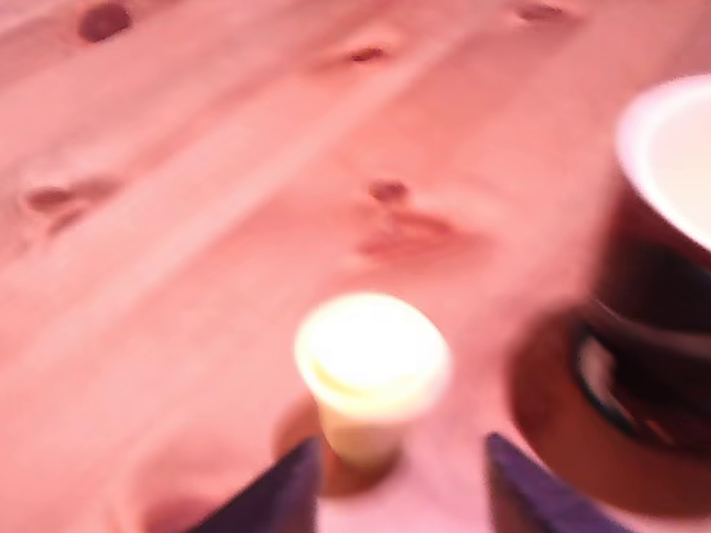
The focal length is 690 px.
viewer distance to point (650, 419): 7.3 inches
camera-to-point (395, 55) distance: 13.7 inches
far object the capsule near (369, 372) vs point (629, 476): Point (629, 476)
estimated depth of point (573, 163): 11.4 inches
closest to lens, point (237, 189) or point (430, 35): Point (237, 189)
